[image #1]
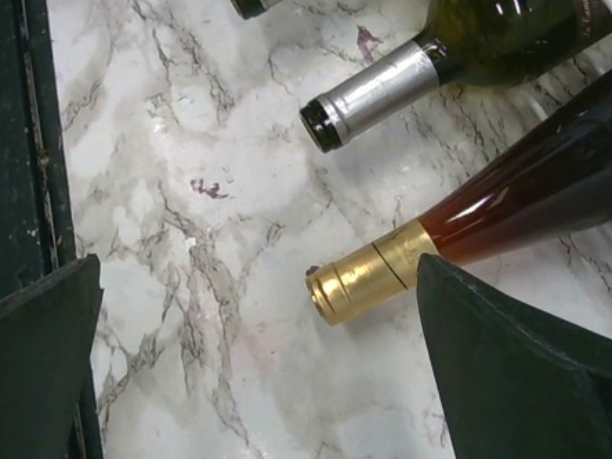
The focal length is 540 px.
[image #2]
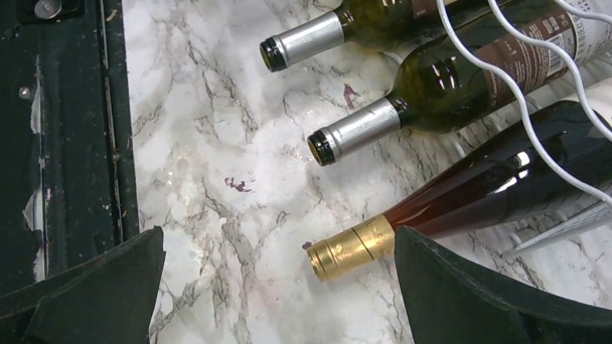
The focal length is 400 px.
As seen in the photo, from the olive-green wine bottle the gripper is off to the left.
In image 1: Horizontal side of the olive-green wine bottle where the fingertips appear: left
